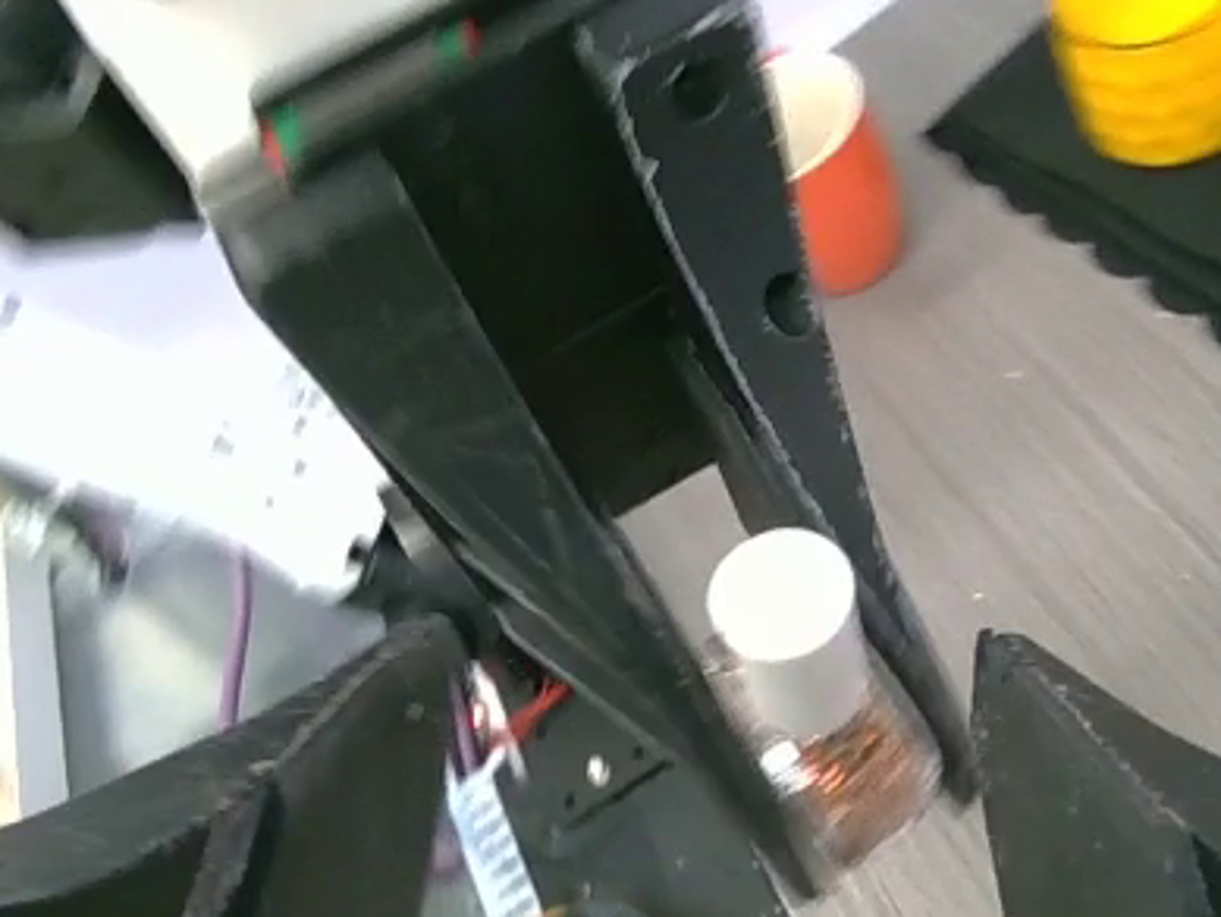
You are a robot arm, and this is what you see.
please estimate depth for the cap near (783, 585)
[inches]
5 inches.

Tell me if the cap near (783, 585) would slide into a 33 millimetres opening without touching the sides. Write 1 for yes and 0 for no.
1

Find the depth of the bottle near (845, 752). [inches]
7 inches.

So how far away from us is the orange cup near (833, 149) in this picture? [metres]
0.55 metres.

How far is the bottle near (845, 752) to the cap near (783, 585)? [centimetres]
4 centimetres.

